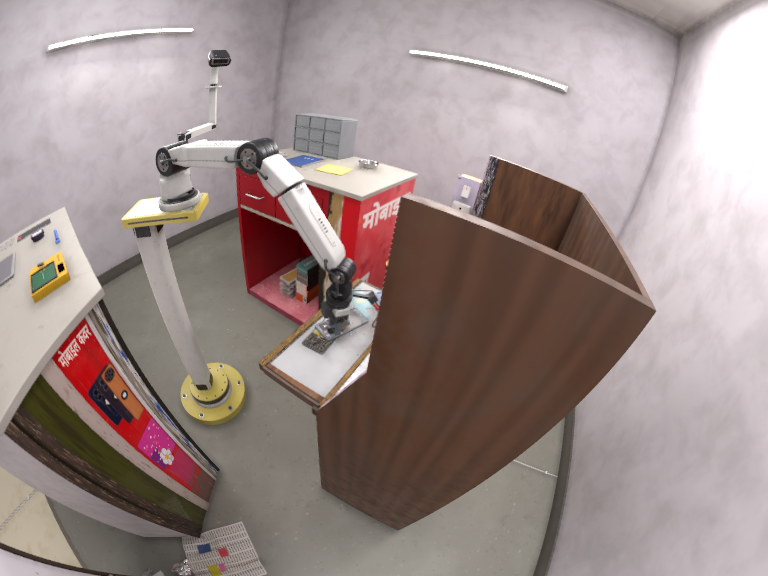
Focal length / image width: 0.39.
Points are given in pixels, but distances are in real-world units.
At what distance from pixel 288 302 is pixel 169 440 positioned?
1278mm

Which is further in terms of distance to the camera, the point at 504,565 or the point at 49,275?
the point at 504,565

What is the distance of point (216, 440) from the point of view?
3.615 feet

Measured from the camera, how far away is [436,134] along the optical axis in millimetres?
2059

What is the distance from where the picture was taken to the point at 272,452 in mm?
1133

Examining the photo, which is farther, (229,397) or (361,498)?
(229,397)

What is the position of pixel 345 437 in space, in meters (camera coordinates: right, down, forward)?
(-0.087, 0.339, 0.609)

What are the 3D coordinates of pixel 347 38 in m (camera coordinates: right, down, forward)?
(-0.316, -2.160, 1.907)

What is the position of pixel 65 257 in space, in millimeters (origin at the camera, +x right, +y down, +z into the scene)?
(-803, -77, 429)

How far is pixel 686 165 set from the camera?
87.2cm

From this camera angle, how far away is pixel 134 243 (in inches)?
72.92

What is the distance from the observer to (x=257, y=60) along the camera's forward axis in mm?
2056

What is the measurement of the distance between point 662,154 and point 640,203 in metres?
0.395

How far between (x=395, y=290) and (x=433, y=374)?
12.7cm

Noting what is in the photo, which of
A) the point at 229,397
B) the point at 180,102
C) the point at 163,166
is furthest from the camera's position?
the point at 180,102

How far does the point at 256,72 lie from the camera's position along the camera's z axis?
213.3cm

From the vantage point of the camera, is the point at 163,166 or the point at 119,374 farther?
the point at 163,166

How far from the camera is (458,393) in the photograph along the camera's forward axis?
366mm

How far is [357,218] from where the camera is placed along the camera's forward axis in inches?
47.34

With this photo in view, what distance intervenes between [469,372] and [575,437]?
4.912 ft

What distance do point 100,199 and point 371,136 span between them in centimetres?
229.8

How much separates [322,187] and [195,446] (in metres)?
1.153

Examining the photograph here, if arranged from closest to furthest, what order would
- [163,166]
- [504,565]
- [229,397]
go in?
[163,166]
[504,565]
[229,397]
